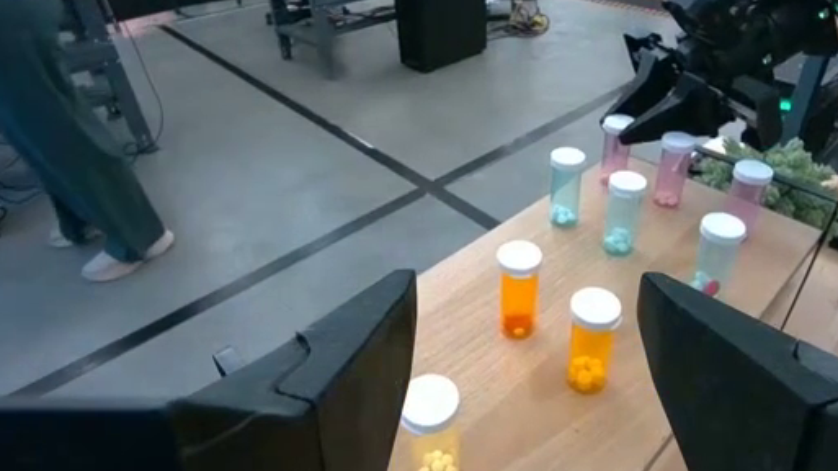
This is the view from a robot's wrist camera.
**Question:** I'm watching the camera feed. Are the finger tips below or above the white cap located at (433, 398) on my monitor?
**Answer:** In the image, the finger tips are above the white cap located at (433, 398).

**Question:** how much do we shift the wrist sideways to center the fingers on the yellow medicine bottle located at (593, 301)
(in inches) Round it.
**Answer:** Close to 2 in right.

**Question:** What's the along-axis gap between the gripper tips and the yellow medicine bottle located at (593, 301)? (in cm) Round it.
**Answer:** Around 15 cm to go.

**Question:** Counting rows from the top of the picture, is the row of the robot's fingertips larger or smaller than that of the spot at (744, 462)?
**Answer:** The row number is smaller for the robot's fingertips.

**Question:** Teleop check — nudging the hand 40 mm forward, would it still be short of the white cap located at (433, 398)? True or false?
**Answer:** true

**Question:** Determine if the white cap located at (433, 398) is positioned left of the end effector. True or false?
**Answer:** true

